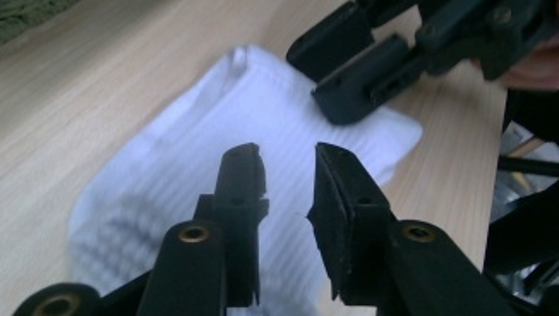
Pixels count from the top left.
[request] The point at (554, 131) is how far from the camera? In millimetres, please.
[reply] 1267 mm
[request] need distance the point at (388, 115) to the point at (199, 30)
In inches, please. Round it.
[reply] 4 in
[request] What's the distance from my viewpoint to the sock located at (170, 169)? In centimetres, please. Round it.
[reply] 12 cm
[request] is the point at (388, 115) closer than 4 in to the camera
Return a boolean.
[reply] False
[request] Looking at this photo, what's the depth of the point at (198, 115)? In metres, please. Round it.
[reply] 0.14 m
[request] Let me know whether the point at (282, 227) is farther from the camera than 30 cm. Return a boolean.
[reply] False
